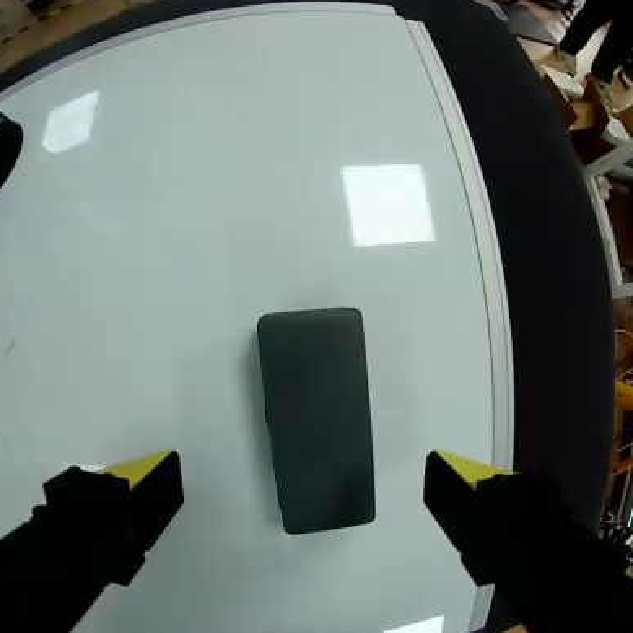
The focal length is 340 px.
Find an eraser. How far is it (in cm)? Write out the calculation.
Position in the image: (318, 415)
Endpoints: (267, 426), (369, 415)
Apparent size = √((369 - 267)² + (426 - 415)²) = 103 px
Physical size ≈ 4.6 cm
Distance = focal length · physical size / apparent size = 340 · 4.6 / 103 = 15.2 cm
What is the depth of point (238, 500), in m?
0.188
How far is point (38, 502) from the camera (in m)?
0.185
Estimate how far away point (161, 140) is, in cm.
19.0
